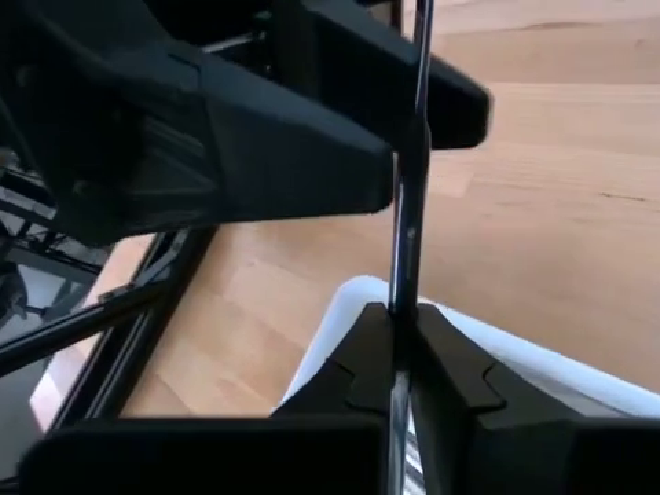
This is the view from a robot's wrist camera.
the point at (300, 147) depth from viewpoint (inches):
3.2
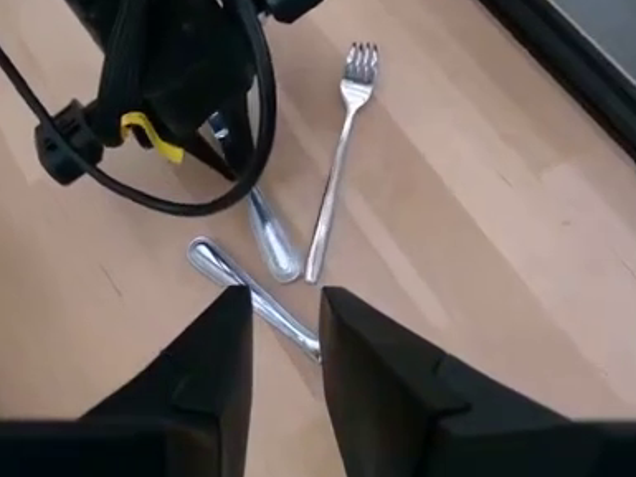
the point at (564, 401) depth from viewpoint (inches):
12.8
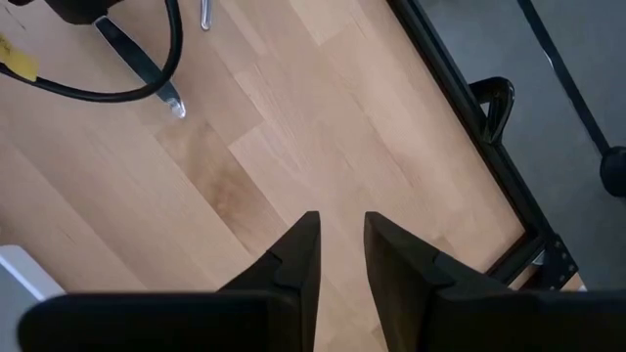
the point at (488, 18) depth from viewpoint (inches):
56.9
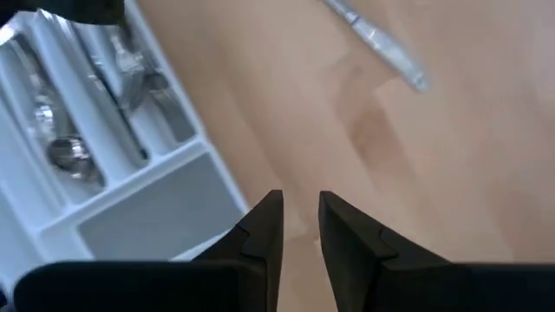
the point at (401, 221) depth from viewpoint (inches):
12.7
